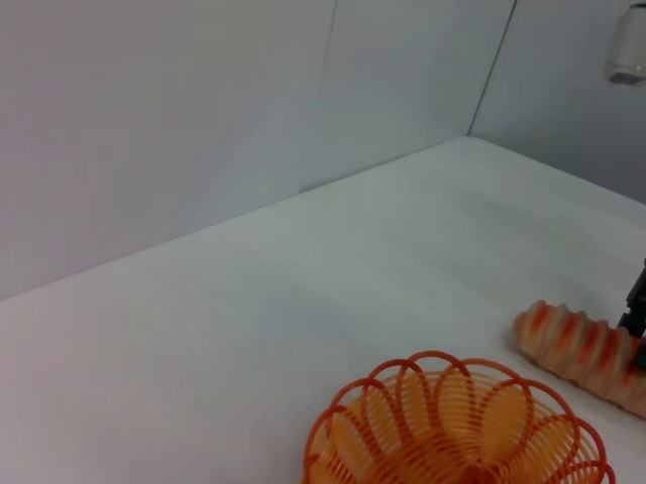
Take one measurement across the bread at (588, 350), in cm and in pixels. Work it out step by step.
Actual size ≈ 5.1 cm
Endpoints: (574, 381), (603, 320)
Size in the image = √((603 − 574)² + (381 − 320)²) = 68 px
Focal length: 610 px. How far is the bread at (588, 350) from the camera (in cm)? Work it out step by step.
Depth = focal length × actual size / size in the image = 610 × 5.1 / 68 = 45.8 cm
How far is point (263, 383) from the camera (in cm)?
37.9
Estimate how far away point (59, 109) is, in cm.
36.7
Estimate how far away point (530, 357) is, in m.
0.455
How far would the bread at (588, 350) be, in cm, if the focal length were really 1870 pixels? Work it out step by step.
Depth = focal length × actual size / size in the image = 1870 × 5.1 / 68 = 140.2 cm
